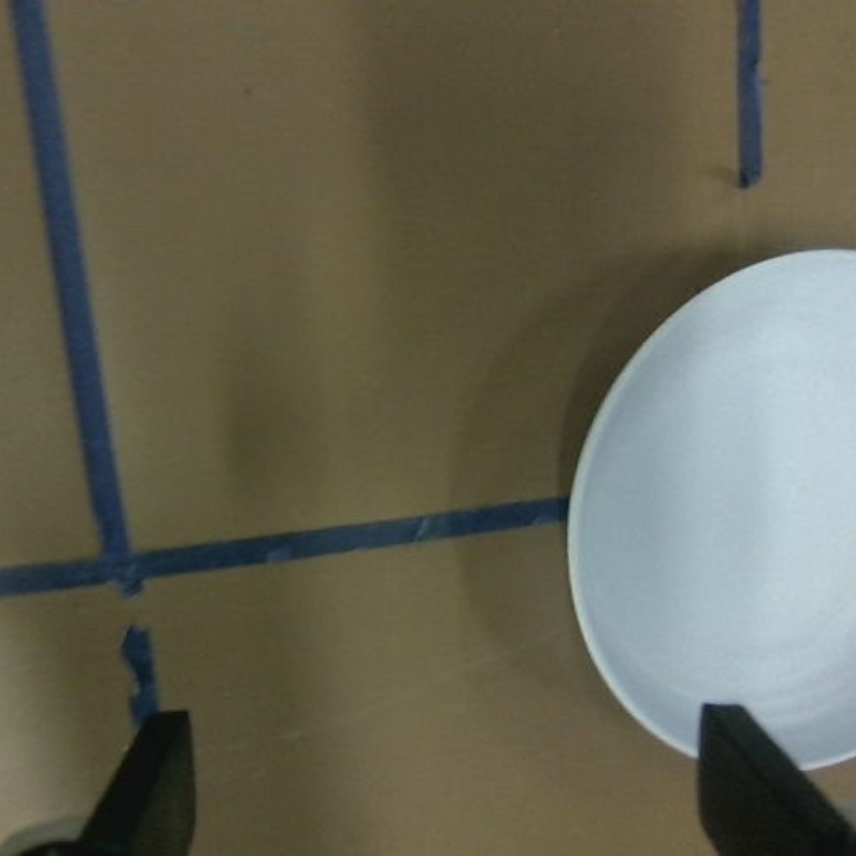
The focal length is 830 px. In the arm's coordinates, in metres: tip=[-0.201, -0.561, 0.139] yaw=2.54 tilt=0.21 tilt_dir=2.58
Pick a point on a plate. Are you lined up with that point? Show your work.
Plate: at (755, 534)
Where the gripper would land: (331, 555)
Offset right in the image ≈ 0.170 m
Offset up in the image ≈ -0.004 m
Image right, in the arm's axes = (cos(yaw), sin(yaw)) = (cos(2.54), sin(2.54)) = (-0.824, 0.566)
Image up, in the arm's axes = (-sin(yaw), cos(yaw)) = (-0.566, -0.824)
Move = offset right * image right + offset up * image up = 0.170 * (-0.824, 0.566) + (-0.004) * (-0.566, -0.824) = (-0.138, 0.100) m
New position = tip + move = (-0.201, -0.561) + (-0.138, 0.100) = (-0.339, -0.461) m
Distance to move = sqrt((-0.138)^2 + 0.100^2) = 0.170 m
Lined up (within 0.02 m)? 0.170 >= 0.02, so no
